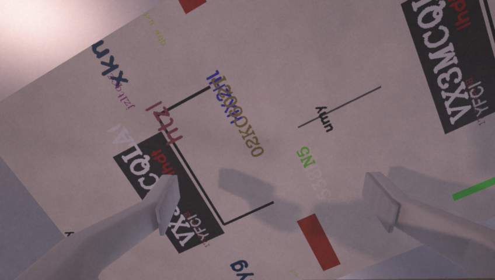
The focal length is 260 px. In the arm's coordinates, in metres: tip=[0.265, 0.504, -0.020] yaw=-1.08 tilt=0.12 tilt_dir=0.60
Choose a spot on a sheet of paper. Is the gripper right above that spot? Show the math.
Sheet of paper: pixel (264, 130)
Going straight down, the gripper lands at: (267, 165)
Gap right in the image ≈ -0.002 m
Gap up in the image ≈ 0.022 m
Image right, in the arm's axes = (cos(yaw), sin(yaw)) = (cos(-1.08), sin(-1.08)) = (0.471, -0.882)
Image up, in the arm's axes = (-sin(yaw), cos(yaw)) = (0.882, 0.471)
Move = gap right * image right + gap up * image up = -0.002 * (0.471, -0.882) + 0.022 * (0.882, 0.471) = (0.018, 0.012) m
Target = tip + move = (0.265, 0.504) + (0.018, 0.012) = (0.283, 0.516) m
Distance to move = sqrt(0.018^2 + 0.012^2) = 0.022 m
Lined up (within 0.02 m)? 0.022 >= 0.02, so no
